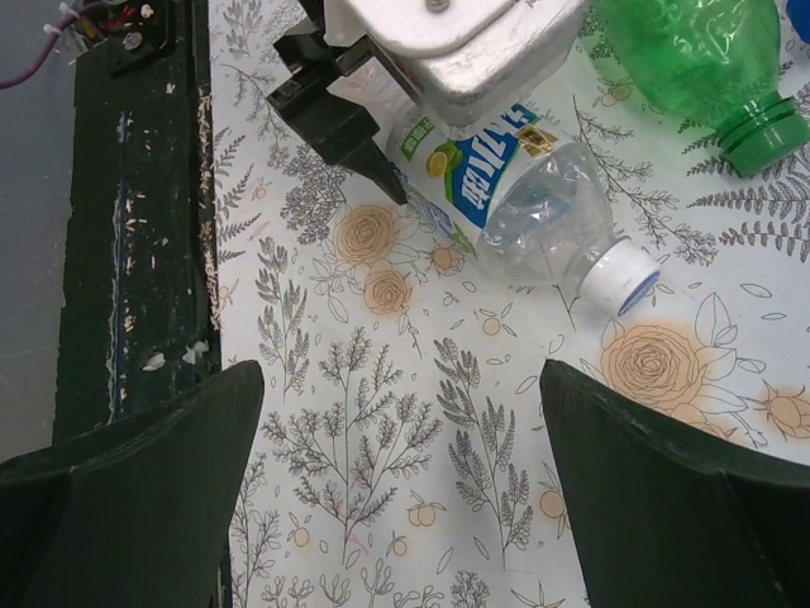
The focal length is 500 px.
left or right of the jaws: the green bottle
To line up with the green bottle, the gripper must shift right.
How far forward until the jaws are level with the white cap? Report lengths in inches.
Along where the gripper points, the separation between its tips and the white cap is 2.3 inches.
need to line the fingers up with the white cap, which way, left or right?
To line up with the white cap, the gripper must shift right.
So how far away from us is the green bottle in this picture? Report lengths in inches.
The range from the camera to the green bottle is 8.6 inches.
